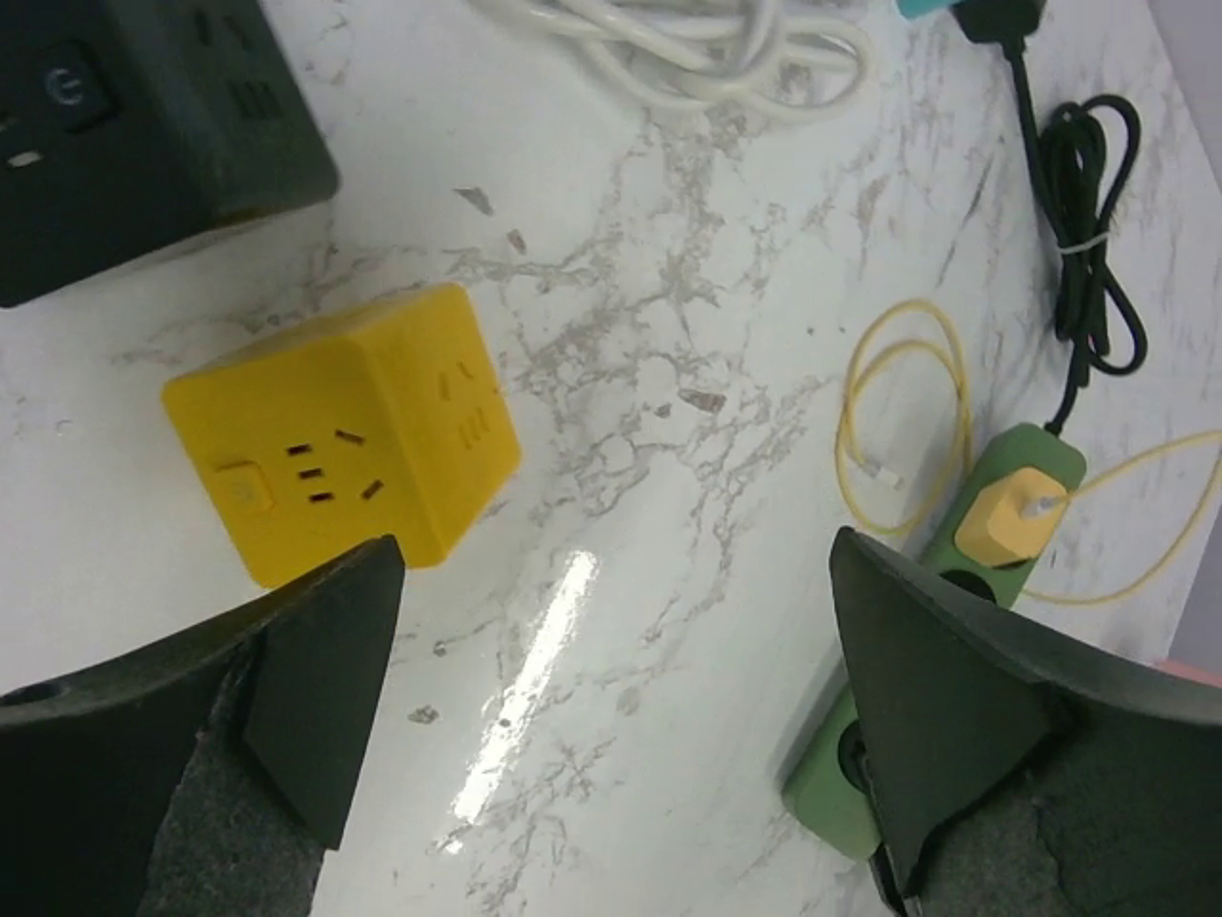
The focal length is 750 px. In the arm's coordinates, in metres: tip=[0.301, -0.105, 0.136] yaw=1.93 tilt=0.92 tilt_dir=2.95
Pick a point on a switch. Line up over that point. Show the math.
Switch: at (69, 85)
Spot straight below the gripper: (484, 506)
Error right in the picture ≈ -0.083 m
Error up in the picture ≈ 0.087 m
Picture right, in the arm's axes = (cos(yaw), sin(yaw)) = (cos(1.93), sin(1.93)) = (-0.352, 0.936)
Picture up, in the arm's axes = (-sin(yaw), cos(yaw)) = (-0.936, -0.352)
Move = error right × picture right + error up × picture up = -0.083 × (-0.352, 0.936) + 0.087 × (-0.936, -0.352) = (-0.052, -0.108) m
Goal = tip + move = (0.301, -0.105) + (-0.052, -0.108) = (0.249, -0.213) m
Distance to move = √((-0.052)² + (-0.108)²) = 0.120 m
Lined up before the move (within 0.02 m)? 0.120 ≥ 0.02, so no
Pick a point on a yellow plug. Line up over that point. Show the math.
Yellow plug: at (358, 425)
Spot straight below the gripper: (484, 506)
Error right in the picture ≈ -0.035 m
Error up in the picture ≈ 0.024 m
Picture right, in the arm's axes = (cos(yaw), sin(yaw)) = (cos(1.93), sin(1.93)) = (-0.352, 0.936)
Picture up, in the arm's axes = (-sin(yaw), cos(yaw)) = (-0.936, -0.352)
Move = error right × picture right + error up × picture up = -0.035 × (-0.352, 0.936) + 0.024 × (-0.936, -0.352) = (-0.010, -0.041) m
Goal = tip + move = (0.301, -0.105) + (-0.010, -0.041) = (0.291, -0.146) m
Distance to move = √((-0.010)² + (-0.041)²) = 0.042 m
Lined up before the move (within 0.02 m)? 0.042 ≥ 0.02, so no
